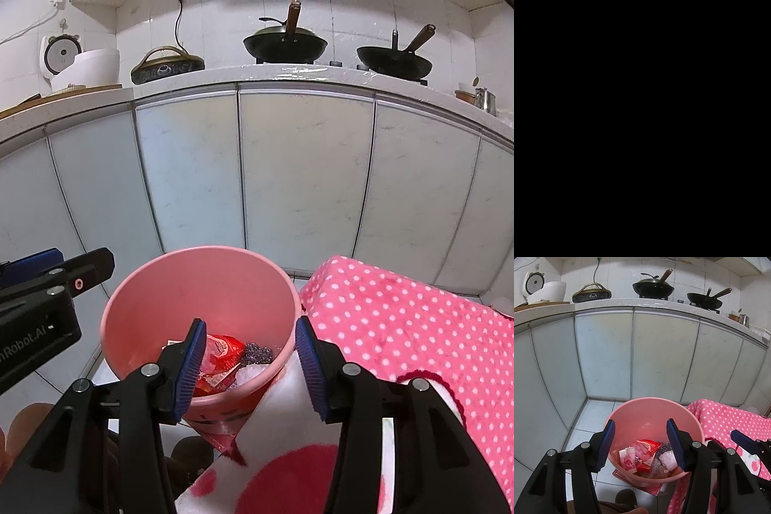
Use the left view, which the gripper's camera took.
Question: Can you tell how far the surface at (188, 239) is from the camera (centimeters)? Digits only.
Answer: 94.9

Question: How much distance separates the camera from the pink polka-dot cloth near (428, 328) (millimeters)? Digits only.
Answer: 211

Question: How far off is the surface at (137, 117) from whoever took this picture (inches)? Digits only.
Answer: 26.4

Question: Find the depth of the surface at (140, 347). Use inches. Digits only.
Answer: 11.0

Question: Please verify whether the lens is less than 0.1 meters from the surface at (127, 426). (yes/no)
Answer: Yes

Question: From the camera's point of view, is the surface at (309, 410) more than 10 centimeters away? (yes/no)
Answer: Yes

